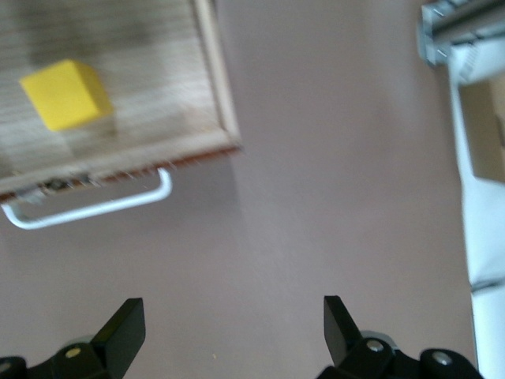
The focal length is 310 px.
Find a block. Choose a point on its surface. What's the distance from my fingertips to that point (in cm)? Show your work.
Where the fingertips would meet: pixel (234, 302), depth: about 16.4 cm
Block: pixel (65, 95), depth: about 27.3 cm
Ahead = object depth - fingertip depth = 27.3 - 16.4 = 10.9 cm
Right of the fingertips: about -16.0 cm
Down from the fingertips: about -14.5 cm
Distance = sqrt(ahead^2 + right^2 + down^2) = sqrt(10.9^2 + (-16.0)^2 + (-14.5)^2) = 24.2 cm
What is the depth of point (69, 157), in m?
0.33
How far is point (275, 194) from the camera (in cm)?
48.7
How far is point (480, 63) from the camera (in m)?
0.48
